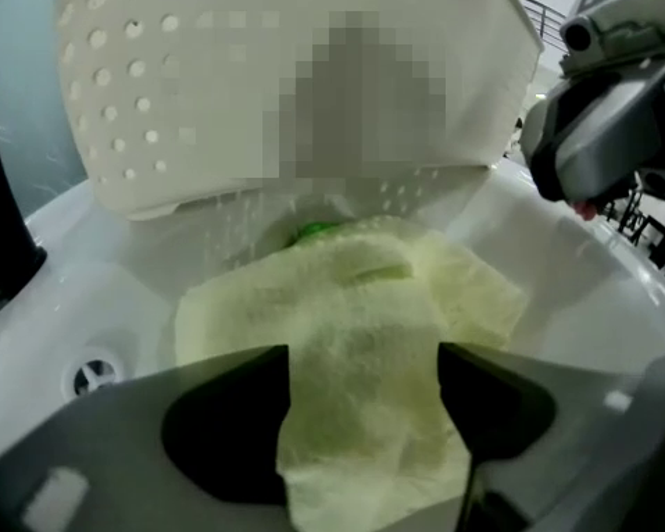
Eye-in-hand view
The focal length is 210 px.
How far back from the lens is the surface at (315, 132)? Answer: The depth of the surface at (315, 132) is 7.9 centimeters.
I want to know how far the surface at (297, 113) is from the camera. Answer: The estimated depth of the surface at (297, 113) from the camera is 6.9 centimeters.
What's the depth of the surface at (258, 121) in this frame? Answer: The estimated depth of the surface at (258, 121) from the camera is 6.4 centimeters.
Depth of the surface at (329, 111) from the viewer? Answer: The surface at (329, 111) sits 7.5 centimeters from the camera.
Which is farther away in this picture, the surface at (528, 202) or the surface at (383, 84)? Answer: In this photo, of the surface at (528, 202) and the surface at (383, 84), the more distant one is the surface at (528, 202).
Depth of the surface at (428, 67) from the viewer? Answer: The camera sees the surface at (428, 67) at a depth of 7.1 centimeters.
Any idea how far the surface at (329, 111) is from the surface at (383, 84)? Answer: Measured in 3D, the distance from the surface at (329, 111) to the surface at (383, 84) is 3.0 centimeters.
How far is the surface at (528, 202) away from the surface at (297, 113)? Answer: The surface at (528, 202) and the surface at (297, 113) are 22.8 centimeters apart.
